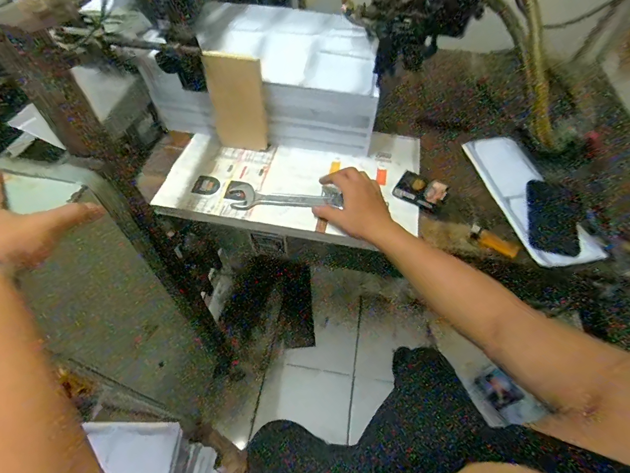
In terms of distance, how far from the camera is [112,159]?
61.5 cm

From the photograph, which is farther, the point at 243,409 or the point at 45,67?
the point at 243,409

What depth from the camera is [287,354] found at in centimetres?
114.2

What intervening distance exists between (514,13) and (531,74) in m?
0.128

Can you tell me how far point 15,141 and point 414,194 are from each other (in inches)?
26.70

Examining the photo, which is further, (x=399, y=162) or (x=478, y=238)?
(x=399, y=162)

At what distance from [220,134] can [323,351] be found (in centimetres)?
79.9

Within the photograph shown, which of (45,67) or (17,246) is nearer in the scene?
(17,246)

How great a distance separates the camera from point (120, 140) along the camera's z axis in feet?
2.013

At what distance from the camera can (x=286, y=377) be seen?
44.01 inches

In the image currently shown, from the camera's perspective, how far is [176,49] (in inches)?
21.26

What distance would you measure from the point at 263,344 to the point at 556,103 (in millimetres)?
1031

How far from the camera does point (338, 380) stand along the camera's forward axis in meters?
1.111

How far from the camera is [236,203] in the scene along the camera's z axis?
600 millimetres

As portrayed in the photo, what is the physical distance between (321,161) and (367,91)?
0.520 ft

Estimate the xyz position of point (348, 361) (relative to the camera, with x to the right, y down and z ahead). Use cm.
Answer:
(11.3, 42.7, 112.8)

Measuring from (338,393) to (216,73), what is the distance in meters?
0.995

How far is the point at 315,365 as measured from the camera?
112.6 cm

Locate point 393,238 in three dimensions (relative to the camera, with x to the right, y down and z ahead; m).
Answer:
(0.126, 0.003, 0.531)

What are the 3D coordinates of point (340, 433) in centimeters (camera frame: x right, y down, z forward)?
(8.2, 63.4, 105.7)

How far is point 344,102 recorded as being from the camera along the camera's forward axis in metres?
0.597

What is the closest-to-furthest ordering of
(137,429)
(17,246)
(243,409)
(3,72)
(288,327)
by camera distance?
1. (17,246)
2. (3,72)
3. (137,429)
4. (243,409)
5. (288,327)

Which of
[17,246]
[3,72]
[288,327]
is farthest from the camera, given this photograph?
[288,327]
